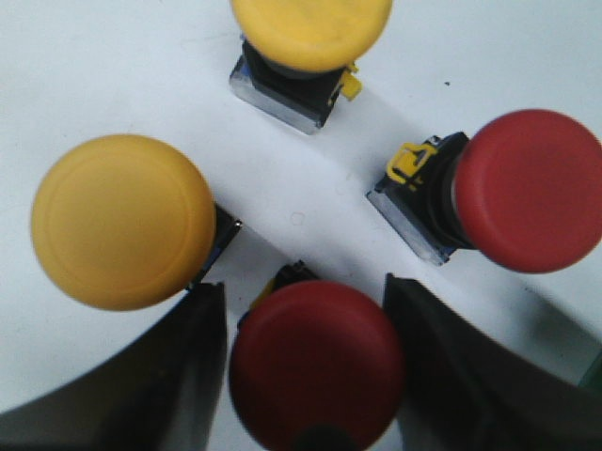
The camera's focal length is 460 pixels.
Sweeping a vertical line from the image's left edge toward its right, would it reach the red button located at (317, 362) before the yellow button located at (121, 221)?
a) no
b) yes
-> a)
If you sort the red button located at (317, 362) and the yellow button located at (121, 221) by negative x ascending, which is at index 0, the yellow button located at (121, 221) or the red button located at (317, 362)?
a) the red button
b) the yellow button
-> a)
